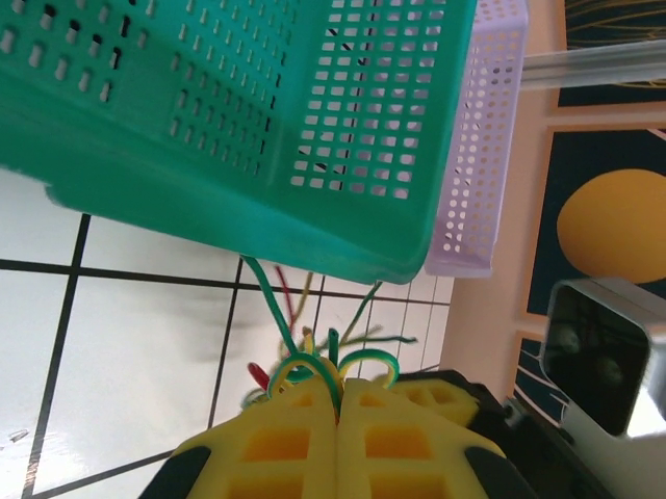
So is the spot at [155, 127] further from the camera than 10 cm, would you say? Yes.
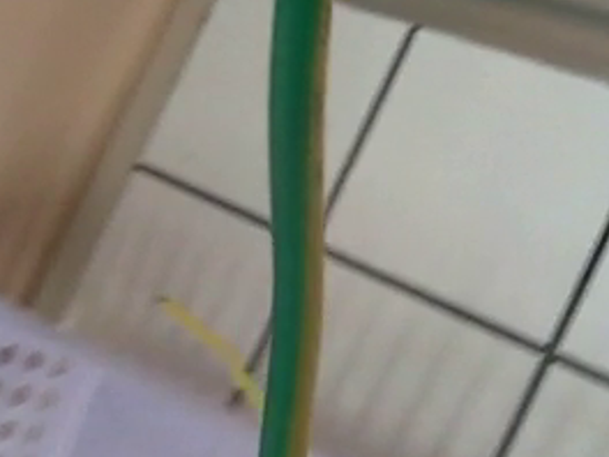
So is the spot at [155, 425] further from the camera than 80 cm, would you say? No.
